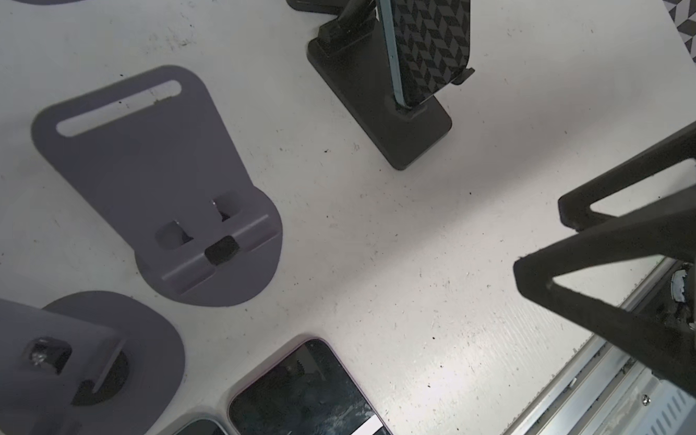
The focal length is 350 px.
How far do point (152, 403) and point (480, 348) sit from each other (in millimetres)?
230

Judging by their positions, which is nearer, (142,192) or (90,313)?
(142,192)

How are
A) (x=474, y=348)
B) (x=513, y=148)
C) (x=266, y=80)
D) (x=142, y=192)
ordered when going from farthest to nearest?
(x=513, y=148) → (x=266, y=80) → (x=474, y=348) → (x=142, y=192)

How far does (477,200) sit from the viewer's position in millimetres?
307

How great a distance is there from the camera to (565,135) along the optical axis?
350 mm

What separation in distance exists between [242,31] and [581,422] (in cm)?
41.8

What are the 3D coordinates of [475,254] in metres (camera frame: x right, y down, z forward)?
(0.113, 0.031, 0.291)

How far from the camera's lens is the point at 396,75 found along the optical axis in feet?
0.79

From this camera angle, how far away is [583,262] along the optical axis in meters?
0.10

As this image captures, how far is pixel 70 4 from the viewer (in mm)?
282

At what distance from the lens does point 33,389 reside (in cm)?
16.0

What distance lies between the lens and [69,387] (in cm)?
16.6

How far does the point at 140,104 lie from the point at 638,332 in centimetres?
19.8

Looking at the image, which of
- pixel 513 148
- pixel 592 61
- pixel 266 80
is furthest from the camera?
pixel 592 61

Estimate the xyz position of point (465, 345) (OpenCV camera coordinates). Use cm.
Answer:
(9.7, 9.9, 26.8)

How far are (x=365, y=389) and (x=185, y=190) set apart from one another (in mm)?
169

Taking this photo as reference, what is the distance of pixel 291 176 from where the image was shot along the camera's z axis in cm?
27.9

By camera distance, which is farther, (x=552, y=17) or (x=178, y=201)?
(x=552, y=17)

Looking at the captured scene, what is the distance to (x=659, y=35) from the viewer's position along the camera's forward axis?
43.1 cm

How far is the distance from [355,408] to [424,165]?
0.19 m

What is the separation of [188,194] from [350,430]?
174mm

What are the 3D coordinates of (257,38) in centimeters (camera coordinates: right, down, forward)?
(-6.5, -12.7, 30.4)

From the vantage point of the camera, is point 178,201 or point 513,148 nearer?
point 178,201
